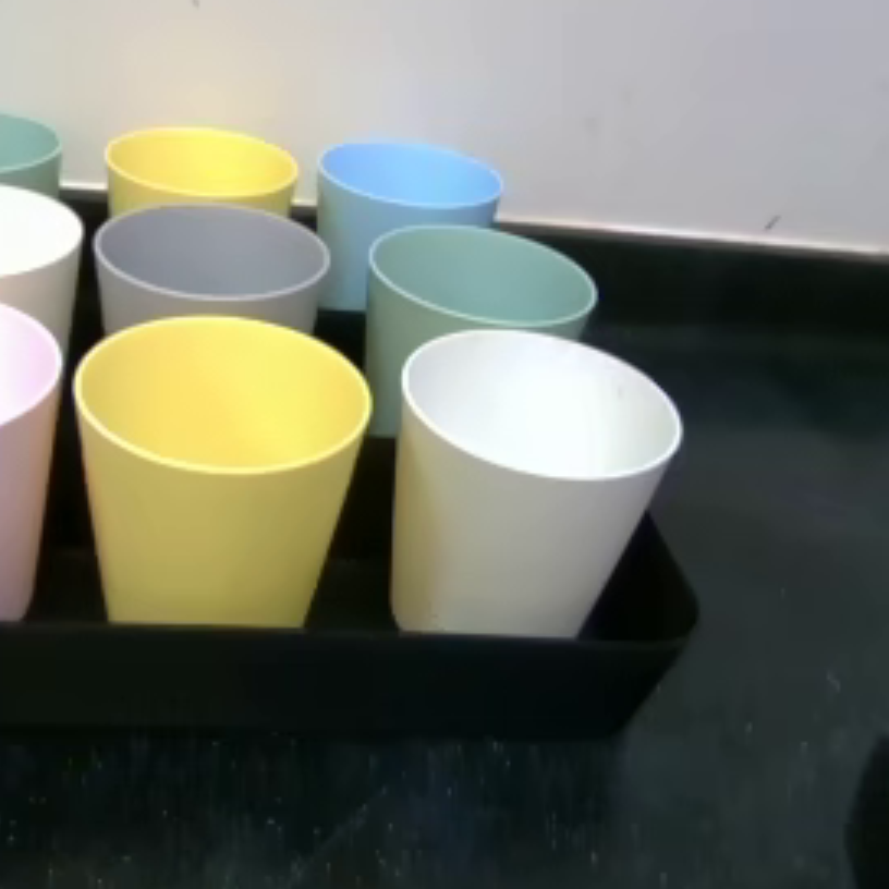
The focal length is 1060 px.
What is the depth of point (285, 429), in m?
0.289
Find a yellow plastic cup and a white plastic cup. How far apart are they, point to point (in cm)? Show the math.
Yellow plastic cup: pixel (227, 406), depth ~ 29.2 cm
White plastic cup: pixel (583, 446), depth ~ 29.6 cm
Gap in the image plane ~ 10.0 cm
Depth gap = 29.6 - 29.2 = 0.4 cm
Distance = sqrt(gap in the image plane**2 + depth gap**2) = sqrt(10.0**2 + 0.4**2) = 10.0 cm
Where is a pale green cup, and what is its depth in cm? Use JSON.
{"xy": [459, 279], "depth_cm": 36.5}
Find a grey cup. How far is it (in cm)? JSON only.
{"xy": [197, 259], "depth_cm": 34.4}
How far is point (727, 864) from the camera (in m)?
0.264
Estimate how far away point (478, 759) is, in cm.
28.5
